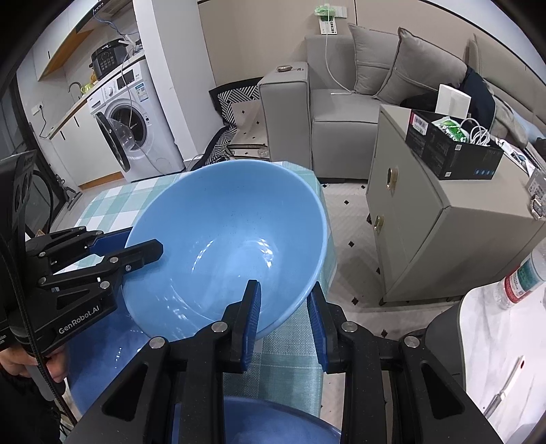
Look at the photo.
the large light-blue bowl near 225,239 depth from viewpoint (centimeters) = 21.5
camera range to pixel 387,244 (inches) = 20.5
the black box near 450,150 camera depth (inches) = 8.3
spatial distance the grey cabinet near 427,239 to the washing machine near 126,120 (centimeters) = 155.8
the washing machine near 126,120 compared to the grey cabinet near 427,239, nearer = grey cabinet
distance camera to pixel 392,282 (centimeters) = 46.4
